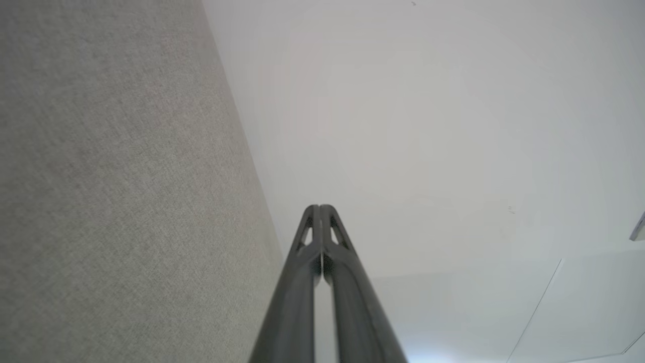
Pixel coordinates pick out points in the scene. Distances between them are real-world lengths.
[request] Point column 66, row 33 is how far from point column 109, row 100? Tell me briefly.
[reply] I'd say 43 mm.
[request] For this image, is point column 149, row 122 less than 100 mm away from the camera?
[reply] No
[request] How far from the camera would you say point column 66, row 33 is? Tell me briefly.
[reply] 142 mm, roughly.
